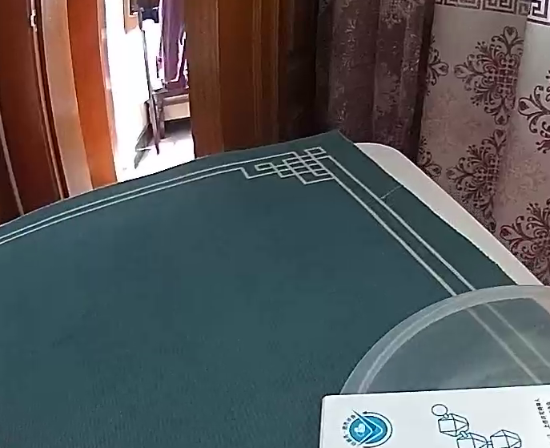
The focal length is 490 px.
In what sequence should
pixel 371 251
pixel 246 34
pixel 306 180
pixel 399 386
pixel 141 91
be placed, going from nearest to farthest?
pixel 399 386 → pixel 371 251 → pixel 306 180 → pixel 246 34 → pixel 141 91

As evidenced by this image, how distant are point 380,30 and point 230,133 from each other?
0.34 m

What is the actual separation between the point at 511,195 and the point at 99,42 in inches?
86.18

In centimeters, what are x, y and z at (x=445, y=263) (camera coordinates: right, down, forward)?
(11.1, 2.4, 31.0)

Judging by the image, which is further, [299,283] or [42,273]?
[42,273]

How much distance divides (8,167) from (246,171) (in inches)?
41.47

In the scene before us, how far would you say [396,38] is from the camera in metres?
0.73

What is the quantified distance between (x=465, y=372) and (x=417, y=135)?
613 millimetres

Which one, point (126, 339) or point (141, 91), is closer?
point (126, 339)

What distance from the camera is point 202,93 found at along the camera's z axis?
0.53m

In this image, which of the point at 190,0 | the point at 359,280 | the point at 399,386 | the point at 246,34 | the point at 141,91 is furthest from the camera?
the point at 141,91

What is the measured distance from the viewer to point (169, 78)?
248.9 cm

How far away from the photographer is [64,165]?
1.32 meters

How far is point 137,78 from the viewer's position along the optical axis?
2865mm

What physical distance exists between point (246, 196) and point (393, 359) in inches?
9.25

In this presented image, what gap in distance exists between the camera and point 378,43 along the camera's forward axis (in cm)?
75.7

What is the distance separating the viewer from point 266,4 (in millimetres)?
638

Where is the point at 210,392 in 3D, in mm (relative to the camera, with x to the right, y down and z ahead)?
(-34, 81, 235)

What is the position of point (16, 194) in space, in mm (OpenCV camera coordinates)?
(-729, -131, 1257)

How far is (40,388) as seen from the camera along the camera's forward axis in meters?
0.25

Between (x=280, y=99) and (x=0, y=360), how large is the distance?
606 millimetres

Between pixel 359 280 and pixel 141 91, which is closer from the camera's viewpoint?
pixel 359 280

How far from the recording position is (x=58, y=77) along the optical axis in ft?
4.16
